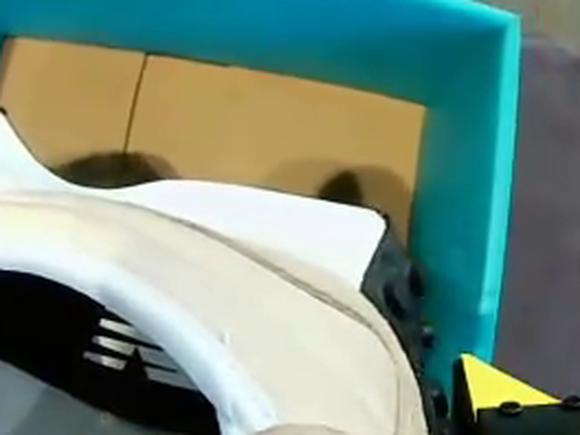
What depth does the camera see the shoe at (128, 310) at? Report lengths in cm.
=> 7.8 centimeters
Compute the depth difference, point (447, 264) minus point (328, 357). Report lengths in cm.
=> 15.7 centimeters
Calculate the distance from point (418, 198) to the shoe at (128, 310). Report lengths in cm.
=> 25.5 centimeters
I want to know how far point (381, 264) is from the camera. Report lengths in cm.
=> 11.0 centimeters
How much distance separates the camera from point (288, 146)? Report lengths in cm.
=> 31.8 centimeters
